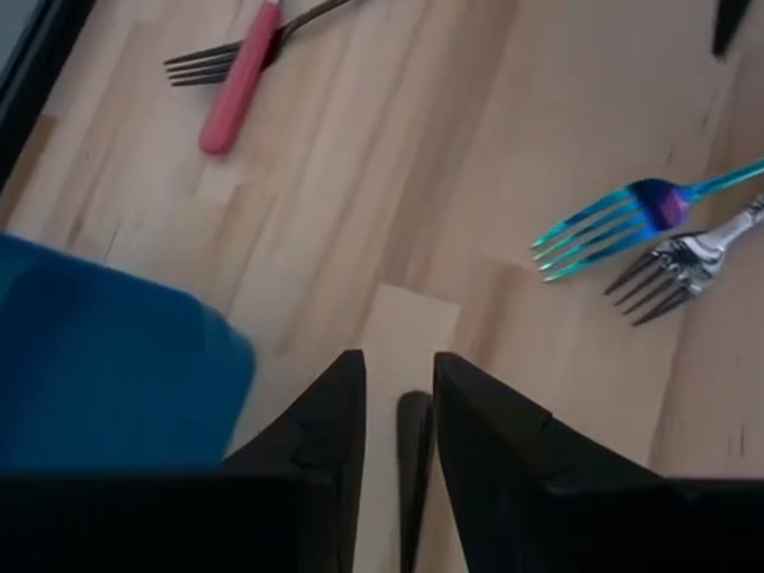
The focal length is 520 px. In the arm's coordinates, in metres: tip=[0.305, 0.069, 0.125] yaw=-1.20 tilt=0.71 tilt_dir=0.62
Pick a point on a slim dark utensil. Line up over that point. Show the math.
Slim dark utensil: at (413, 454)
Spot straight below the gripper: (450, 427)
Offset right in the image ~ -0.017 m
Offset up in the image ~ -0.011 m
Image right, in the arm's axes = (cos(yaw), sin(yaw)) = (cos(-1.20), sin(-1.20)) = (0.362, -0.932)
Image up, in the arm's axes = (-sin(yaw), cos(yaw)) = (0.932, 0.362)
Move = offset right * image right + offset up * image up = -0.017 * (0.362, -0.932) + (-0.011) * (0.932, 0.362) = (-0.016, 0.012) m
Target = tip + move = (0.305, 0.069) + (-0.016, 0.012) = (0.289, 0.081) m
Length of the move = sqrt((-0.016)**2 + 0.012**2) = 0.02000 m
Already lined up (within 0.02 m)? 0.02000 >= 0.02, so no
